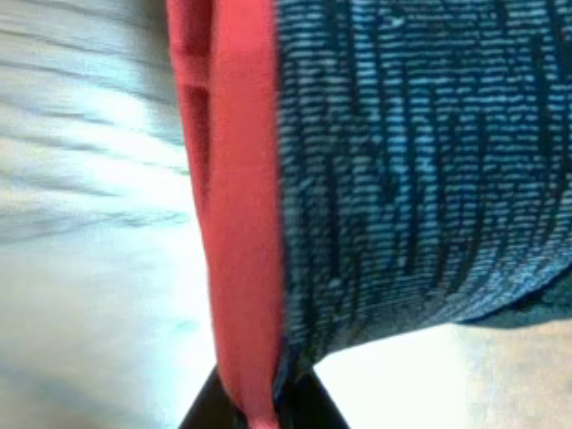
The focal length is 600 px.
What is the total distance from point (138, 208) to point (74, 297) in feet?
0.098

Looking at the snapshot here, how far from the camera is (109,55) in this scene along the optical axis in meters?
0.113

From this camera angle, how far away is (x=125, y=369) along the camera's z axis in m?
0.152

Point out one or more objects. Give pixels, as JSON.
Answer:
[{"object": "waistband", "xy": [444, 85]}]

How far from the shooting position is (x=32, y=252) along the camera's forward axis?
0.440 feet

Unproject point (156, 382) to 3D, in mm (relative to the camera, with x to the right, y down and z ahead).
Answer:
(-33, 43, 154)

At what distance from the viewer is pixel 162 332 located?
5.77 inches

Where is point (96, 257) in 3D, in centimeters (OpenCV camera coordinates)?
(-4.3, 1.0, 13.5)

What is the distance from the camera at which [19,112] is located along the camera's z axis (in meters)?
0.118

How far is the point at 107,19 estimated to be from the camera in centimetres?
10.9

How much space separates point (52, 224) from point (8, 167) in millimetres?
16

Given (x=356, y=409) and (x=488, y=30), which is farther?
(x=356, y=409)

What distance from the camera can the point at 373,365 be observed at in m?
0.153

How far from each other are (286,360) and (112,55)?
6.7 cm

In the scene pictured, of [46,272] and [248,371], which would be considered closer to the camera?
[248,371]

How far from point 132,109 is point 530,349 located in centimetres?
11.2

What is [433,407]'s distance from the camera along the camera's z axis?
161 mm

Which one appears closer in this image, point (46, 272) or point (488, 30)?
point (488, 30)
